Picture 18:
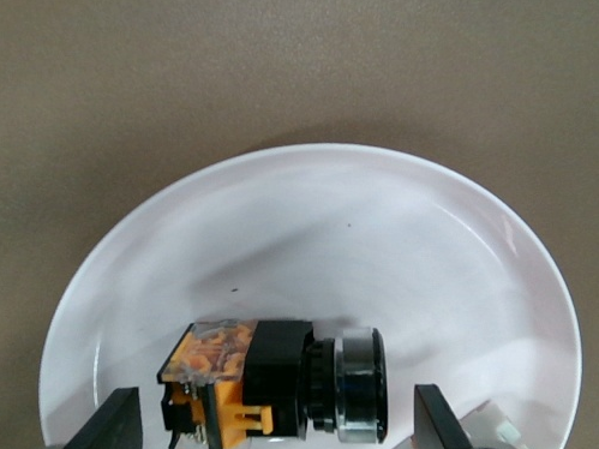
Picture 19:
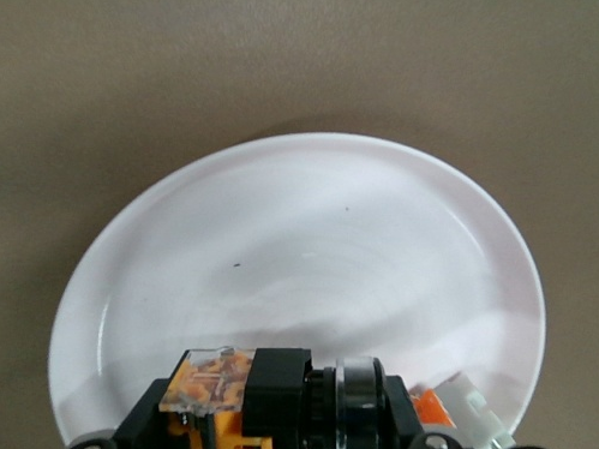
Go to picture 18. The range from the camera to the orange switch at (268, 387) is 134 millimeters.
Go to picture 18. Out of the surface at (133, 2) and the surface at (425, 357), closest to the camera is the surface at (133, 2).
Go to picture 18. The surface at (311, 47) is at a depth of 145 millimeters.
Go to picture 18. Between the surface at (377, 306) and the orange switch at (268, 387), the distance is 54 millimeters.
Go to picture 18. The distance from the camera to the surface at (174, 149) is 151 millimeters.
